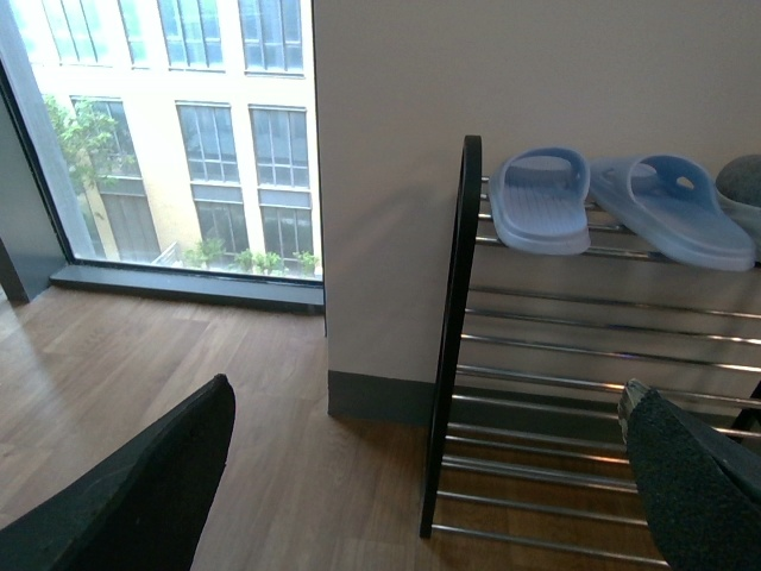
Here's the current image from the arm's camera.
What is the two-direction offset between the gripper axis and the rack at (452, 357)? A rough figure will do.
right by 0.07 m, down by 0.23 m
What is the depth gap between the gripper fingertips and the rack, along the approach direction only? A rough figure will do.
0.31 m
